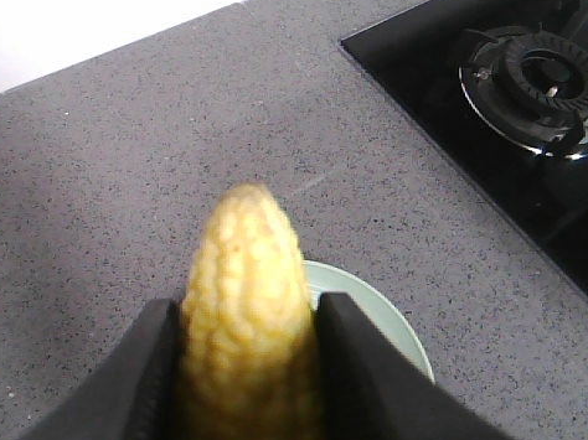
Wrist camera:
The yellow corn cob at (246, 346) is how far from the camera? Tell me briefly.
The camera is 10.6 centimetres from the yellow corn cob at (246, 346).
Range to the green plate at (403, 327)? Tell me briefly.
Roughly 48.8 centimetres.
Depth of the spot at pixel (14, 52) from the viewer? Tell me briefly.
I'd estimate 52.5 centimetres.
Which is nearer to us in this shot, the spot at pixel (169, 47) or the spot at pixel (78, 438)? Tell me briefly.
The spot at pixel (78, 438), by the look of it.
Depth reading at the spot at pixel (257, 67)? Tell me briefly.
About 62.8 centimetres.
